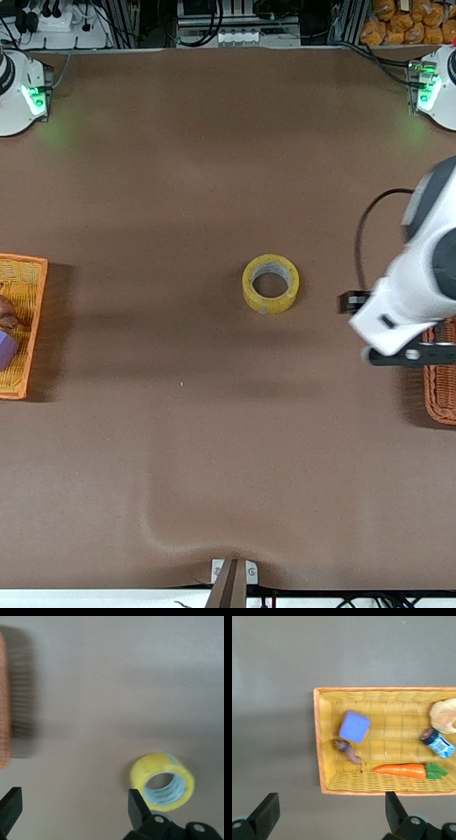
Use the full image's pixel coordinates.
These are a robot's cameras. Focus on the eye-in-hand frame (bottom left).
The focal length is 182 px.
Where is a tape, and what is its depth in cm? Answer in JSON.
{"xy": [162, 780], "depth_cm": 40.1}
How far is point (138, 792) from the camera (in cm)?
14.1
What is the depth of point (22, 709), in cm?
35.0
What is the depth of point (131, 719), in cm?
35.0
